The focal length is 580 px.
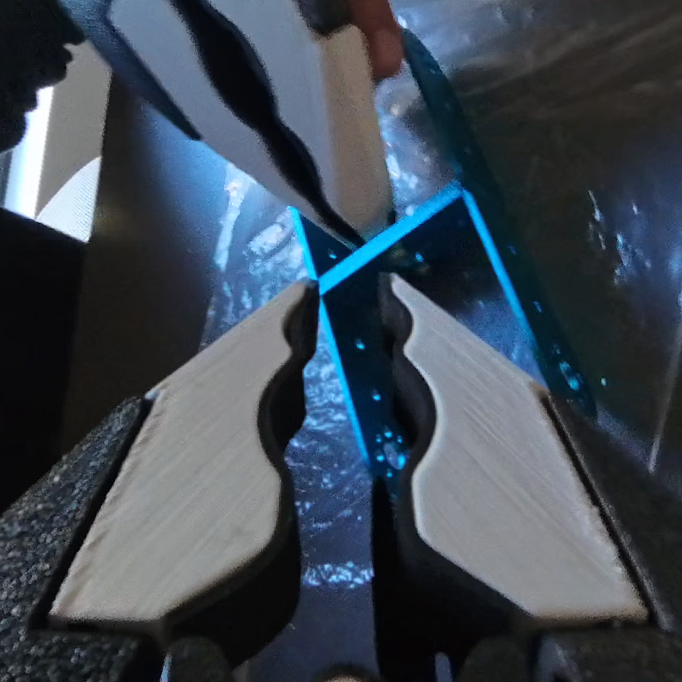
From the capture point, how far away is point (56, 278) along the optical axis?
370 millimetres

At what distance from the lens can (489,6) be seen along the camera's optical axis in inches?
7.05

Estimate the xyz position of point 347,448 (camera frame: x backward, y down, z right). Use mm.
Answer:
(-192, 35, 2)

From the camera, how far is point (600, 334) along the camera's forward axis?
0.473 feet

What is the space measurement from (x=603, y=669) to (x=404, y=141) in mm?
168

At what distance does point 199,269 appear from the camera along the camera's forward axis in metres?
0.261

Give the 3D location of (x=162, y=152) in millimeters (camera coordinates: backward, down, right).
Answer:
(-298, -97, -91)

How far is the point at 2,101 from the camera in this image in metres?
0.393

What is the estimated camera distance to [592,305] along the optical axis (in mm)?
146

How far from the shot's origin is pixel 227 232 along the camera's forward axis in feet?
0.826

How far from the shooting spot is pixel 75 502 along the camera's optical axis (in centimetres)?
7.7

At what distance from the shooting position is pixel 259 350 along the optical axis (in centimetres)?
10.6

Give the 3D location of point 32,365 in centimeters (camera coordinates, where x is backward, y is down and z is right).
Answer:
(-33.7, 1.3, -17.7)
